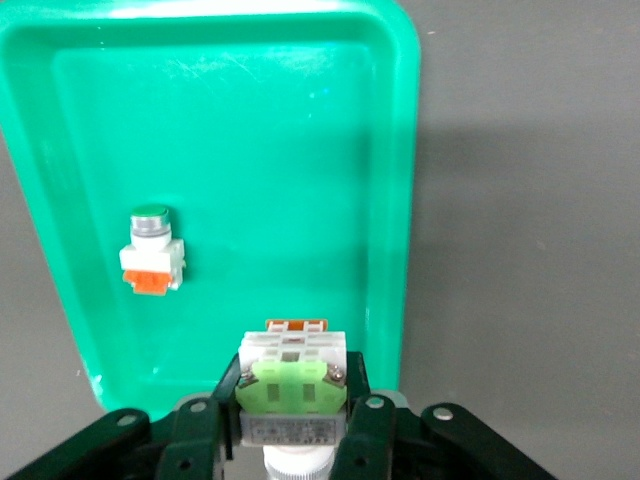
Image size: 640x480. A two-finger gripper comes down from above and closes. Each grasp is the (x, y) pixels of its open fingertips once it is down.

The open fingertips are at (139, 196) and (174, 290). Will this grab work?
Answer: Yes

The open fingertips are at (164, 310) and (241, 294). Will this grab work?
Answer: No

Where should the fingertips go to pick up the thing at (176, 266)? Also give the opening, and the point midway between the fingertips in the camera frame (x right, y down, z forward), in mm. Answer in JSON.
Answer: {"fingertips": [[120, 241], [195, 246]], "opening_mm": 59, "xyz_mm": [-127, 0, 298]}

